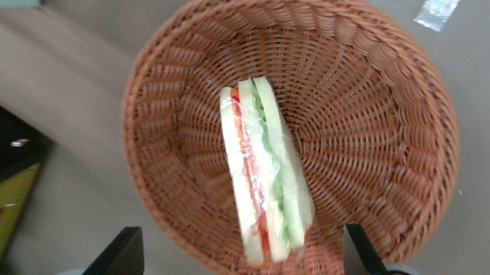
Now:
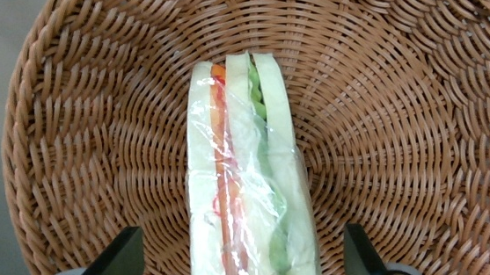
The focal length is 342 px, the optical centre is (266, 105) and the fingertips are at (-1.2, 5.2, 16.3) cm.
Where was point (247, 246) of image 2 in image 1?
[261, 189]
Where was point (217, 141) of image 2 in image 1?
[240, 136]
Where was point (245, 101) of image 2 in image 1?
[252, 110]
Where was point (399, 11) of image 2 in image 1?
[340, 35]
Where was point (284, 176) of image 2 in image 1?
[277, 150]
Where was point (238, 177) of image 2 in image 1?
[253, 155]
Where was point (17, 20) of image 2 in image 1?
[103, 72]
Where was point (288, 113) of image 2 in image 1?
[278, 113]
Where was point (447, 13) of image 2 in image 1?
[365, 35]
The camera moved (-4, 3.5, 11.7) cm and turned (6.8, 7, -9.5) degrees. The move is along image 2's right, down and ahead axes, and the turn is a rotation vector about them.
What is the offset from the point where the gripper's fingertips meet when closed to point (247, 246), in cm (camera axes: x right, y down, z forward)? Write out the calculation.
Match in image 1: (261, 189)
Lens distortion: small
With the camera's turn undone = (261, 189) rotated by (-6.8, -7, 9.5) degrees = (200, 229)
Shift in x = 200 − 247 = -47 px
Pixels from centre = 200 − 266 = -66 px
Depth = (focal length × move right − pixels from centre × move ahead) ÷ shift = (342 × (-4) − (-66) × 11.7) ÷ (-47) = (-1368 − (-772.2)) ÷ (-47) = -595.8 ÷ (-47) = 12.7 cm
Right of the camera = (x − centre x) × depth ÷ focal length = (247 − 266) × 12.7 ÷ 342 = -0.7 cm
Down from the camera = (y − centre y) × depth ÷ focal length = (246 − 105) × 12.7 ÷ 342 = 5.2 cm
From the fingertips = (right, down, depth) − fingertips = (-0.7, 5.2, 12.7) − (-1.2, 5.2, 16.3) = (0.5, 0.0, -3.6) cm
Between the fingers? maybe
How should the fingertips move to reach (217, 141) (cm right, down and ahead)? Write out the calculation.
Match in image 1: (240, 136)
Lens distortion: small
With the camera's turn undone = (240, 136) rotated by (-6.8, -7, 9.5) degrees = (188, 170)
Shift in x = 188 − 217 = -29 px
Pixels from centre = 188 − 266 = -78 px
Depth = (focal length × move right − pixels from centre × move ahead) ÷ shift = (342 × (-4) − (-78) × 11.7) ÷ (-29) = (-1368 − (-912.6)) ÷ (-29) = -455.4 ÷ (-29) = 15.7 cm
Right of the camera = (x − centre x) × depth ÷ focal length = (217 − 266) × 15.7 ÷ 342 = -2.2 cm
Down from the camera = (y − centre y) × depth ÷ focal length = (141 − 105) × 15.7 ÷ 342 = 1.7 cm
From the fingertips = (right, down, depth) − fingertips = (-2.2, 1.7, 15.7) − (-1.2, 5.2, 16.3) = (-1.0, -3.5, -0.6) cm
Between the fingers? no
